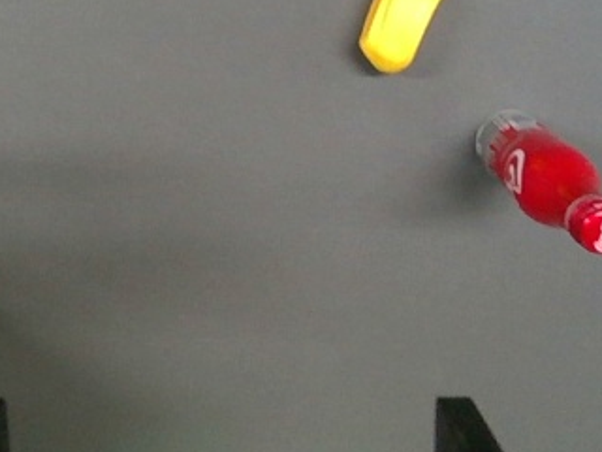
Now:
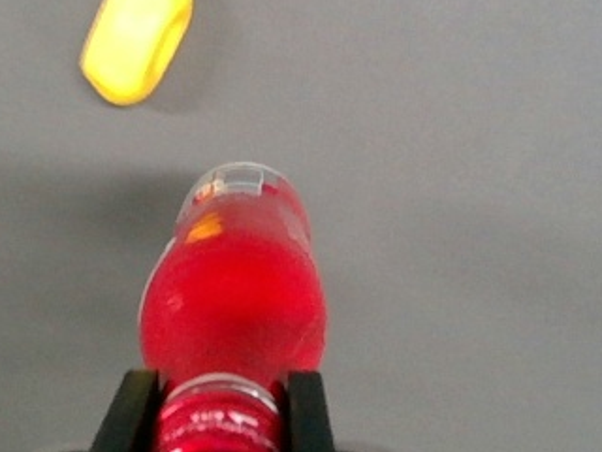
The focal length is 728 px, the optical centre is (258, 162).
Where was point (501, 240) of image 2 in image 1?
out of view
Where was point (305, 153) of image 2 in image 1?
[526, 102]
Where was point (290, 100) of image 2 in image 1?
[514, 60]
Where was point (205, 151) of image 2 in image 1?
[446, 106]
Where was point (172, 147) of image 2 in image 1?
[419, 105]
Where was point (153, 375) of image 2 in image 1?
on the gripper
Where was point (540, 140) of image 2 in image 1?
out of view
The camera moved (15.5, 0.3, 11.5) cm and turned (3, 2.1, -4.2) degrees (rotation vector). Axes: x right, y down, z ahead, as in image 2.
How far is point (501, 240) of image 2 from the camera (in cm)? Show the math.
Same point in image 1: out of view, so can't triangulate
Estimated depth: about 45.3 cm
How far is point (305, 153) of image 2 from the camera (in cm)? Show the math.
Same point in image 1: (526, 102)
Lens distortion: small
With the camera's turn undone = (526, 102) rotated by (-3, -2.1, 4.2) degrees = (498, 159)
Disparity in x = 498 - 305 = 193 px
Pixels from centre = 498 - 258 = 240 px
Depth = (focal length * move right - pixels from centre * move ahead) / disparity = (728 * 15.5 - 240 * 11.5) / 193 = (11284 - 2760) / 193 = 8524 / 193 = 44.2 cm
